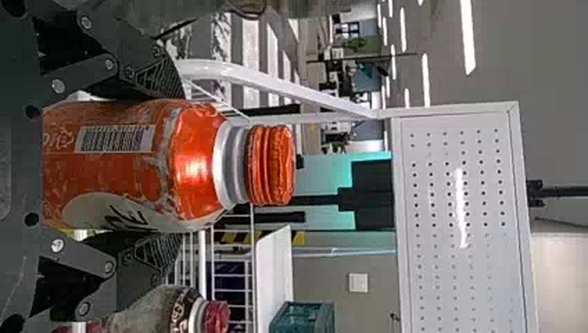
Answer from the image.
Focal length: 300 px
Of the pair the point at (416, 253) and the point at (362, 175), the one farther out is the point at (362, 175).
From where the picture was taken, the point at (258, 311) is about 116cm away.
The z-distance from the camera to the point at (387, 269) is 197cm.
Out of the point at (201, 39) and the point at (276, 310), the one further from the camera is the point at (201, 39).
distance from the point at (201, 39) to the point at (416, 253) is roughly 239cm
